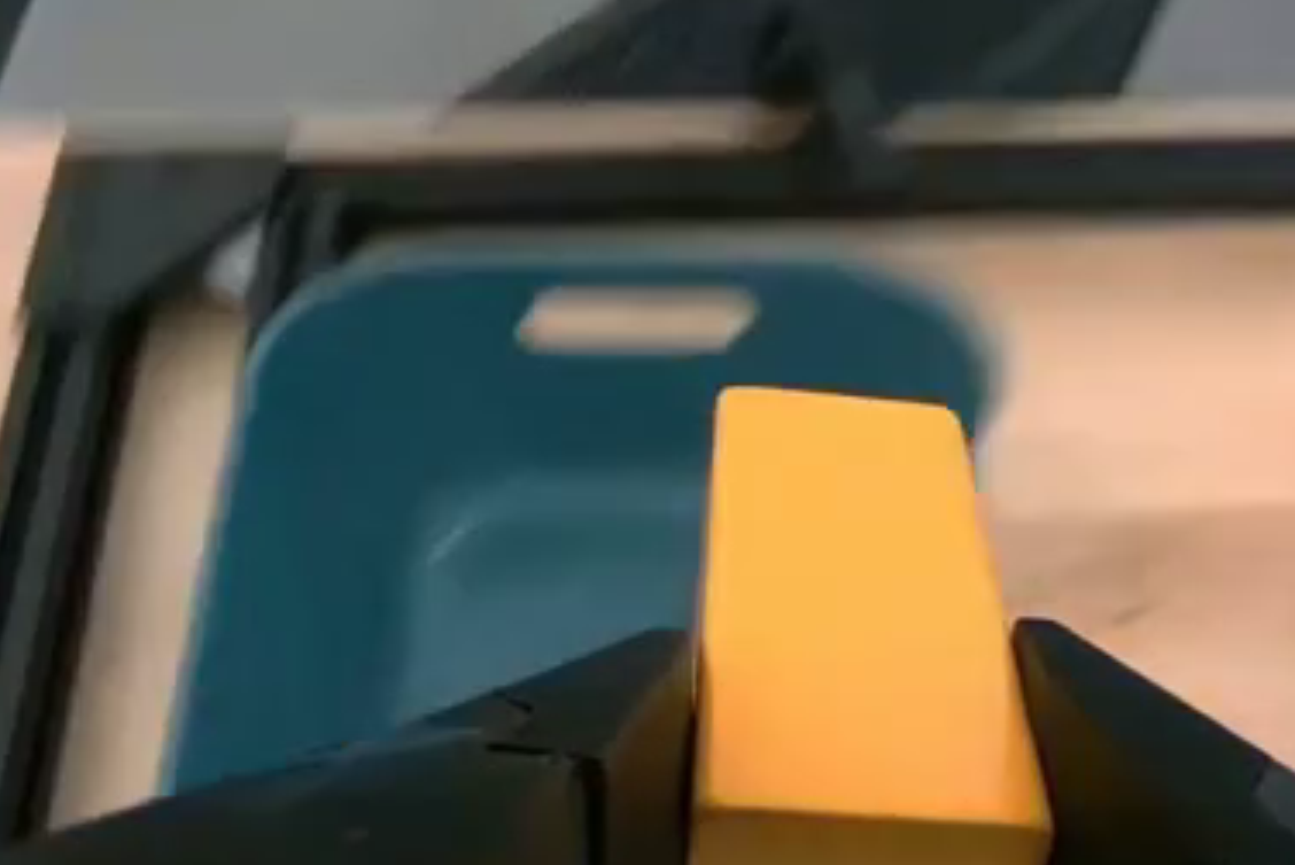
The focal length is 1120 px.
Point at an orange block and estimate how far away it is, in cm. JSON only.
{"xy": [848, 687], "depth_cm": 9.7}
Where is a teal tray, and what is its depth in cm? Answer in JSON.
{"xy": [421, 549], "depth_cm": 27.0}
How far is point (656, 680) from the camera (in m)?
0.089
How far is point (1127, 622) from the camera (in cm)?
28.1
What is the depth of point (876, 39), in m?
0.736
